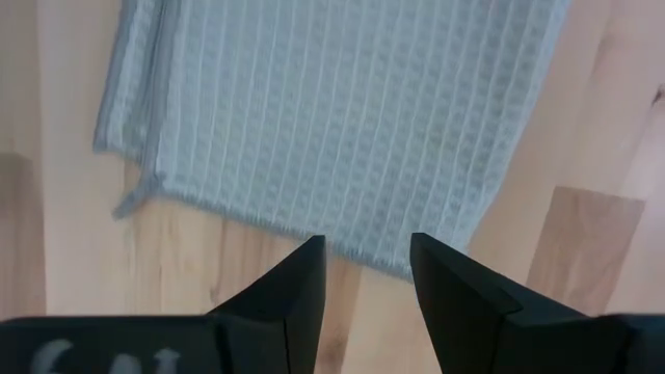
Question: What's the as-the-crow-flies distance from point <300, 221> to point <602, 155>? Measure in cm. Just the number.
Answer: 15.1

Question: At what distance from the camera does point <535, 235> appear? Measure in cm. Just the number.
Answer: 17.0

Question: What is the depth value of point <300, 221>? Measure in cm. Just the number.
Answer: 17.3

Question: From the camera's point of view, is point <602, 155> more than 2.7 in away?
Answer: Yes.

